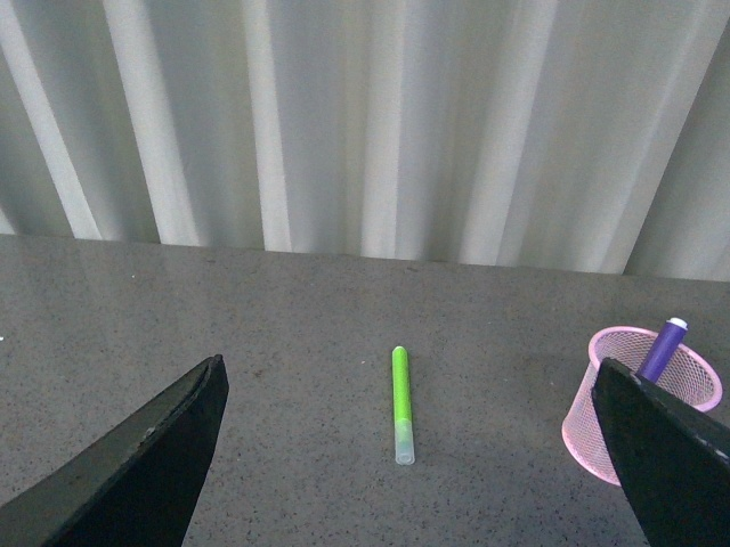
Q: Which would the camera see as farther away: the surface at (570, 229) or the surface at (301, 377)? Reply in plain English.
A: Between the surface at (570, 229) and the surface at (301, 377), the more distant from the lens is the surface at (570, 229).
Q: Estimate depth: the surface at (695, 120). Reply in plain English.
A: From the viewpoint of this photo, the surface at (695, 120) is 575 millimetres away.
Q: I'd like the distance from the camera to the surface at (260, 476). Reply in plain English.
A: The surface at (260, 476) sits 359 millimetres from the camera.
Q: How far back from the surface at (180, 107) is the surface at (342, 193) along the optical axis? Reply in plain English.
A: The surface at (342, 193) is more remote from the camera than the surface at (180, 107) by 91 millimetres.
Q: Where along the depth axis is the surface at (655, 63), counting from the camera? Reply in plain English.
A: The depth of the surface at (655, 63) is 513 millimetres.
